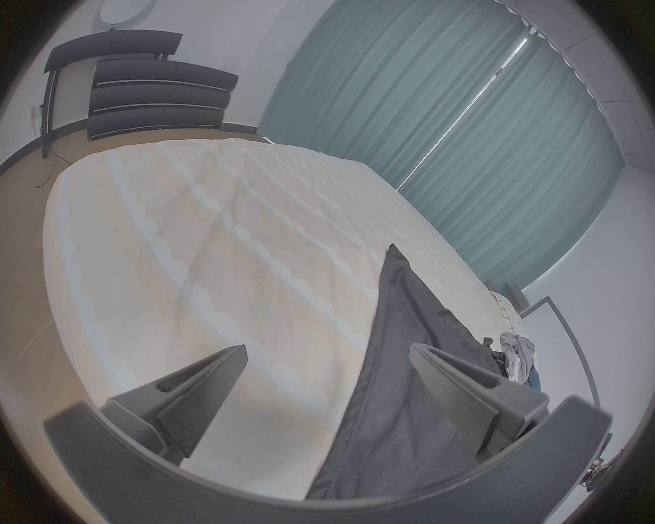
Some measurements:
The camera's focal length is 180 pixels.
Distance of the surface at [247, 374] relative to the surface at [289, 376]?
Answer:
3.1 cm
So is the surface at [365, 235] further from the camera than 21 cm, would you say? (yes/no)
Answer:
yes
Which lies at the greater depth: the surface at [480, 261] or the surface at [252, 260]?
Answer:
the surface at [480, 261]
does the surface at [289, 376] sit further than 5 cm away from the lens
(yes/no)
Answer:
yes
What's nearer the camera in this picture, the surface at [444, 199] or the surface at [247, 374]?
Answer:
the surface at [247, 374]
